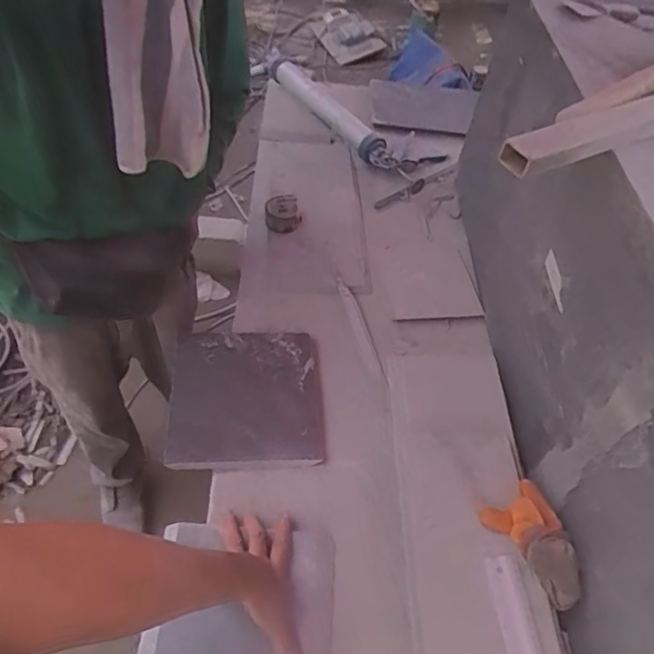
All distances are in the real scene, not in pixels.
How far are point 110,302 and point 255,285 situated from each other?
28.5 cm

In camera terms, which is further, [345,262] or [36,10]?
[345,262]

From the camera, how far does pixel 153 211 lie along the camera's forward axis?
2.629ft

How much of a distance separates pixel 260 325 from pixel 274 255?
0.560 feet

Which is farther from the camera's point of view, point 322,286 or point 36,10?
point 322,286

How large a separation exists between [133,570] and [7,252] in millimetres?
537

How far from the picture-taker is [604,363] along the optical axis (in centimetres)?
64.2

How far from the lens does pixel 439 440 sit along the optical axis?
2.610ft

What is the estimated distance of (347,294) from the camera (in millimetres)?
1021

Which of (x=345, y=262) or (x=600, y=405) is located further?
(x=345, y=262)

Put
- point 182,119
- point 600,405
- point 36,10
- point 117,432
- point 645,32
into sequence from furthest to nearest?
1. point 117,432
2. point 645,32
3. point 182,119
4. point 600,405
5. point 36,10

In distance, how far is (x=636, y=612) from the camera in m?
0.568

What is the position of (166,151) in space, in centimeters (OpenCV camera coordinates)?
(-21.9, -23.9, 76.6)

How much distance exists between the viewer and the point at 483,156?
43.84 inches

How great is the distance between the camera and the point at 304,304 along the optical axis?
101.2cm

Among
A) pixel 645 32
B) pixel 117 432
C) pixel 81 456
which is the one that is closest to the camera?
pixel 645 32

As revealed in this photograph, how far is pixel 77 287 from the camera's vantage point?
31.44 inches

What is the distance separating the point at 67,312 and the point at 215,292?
1290 mm

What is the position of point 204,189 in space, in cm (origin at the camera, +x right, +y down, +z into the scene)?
(-20.9, -23.5, 95.7)

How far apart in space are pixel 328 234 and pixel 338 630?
66.4 centimetres

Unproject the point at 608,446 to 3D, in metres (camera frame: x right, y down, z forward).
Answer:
(0.308, 0.131, 0.614)

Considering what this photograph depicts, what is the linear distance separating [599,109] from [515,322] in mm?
339

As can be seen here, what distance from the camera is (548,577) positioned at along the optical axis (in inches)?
25.16
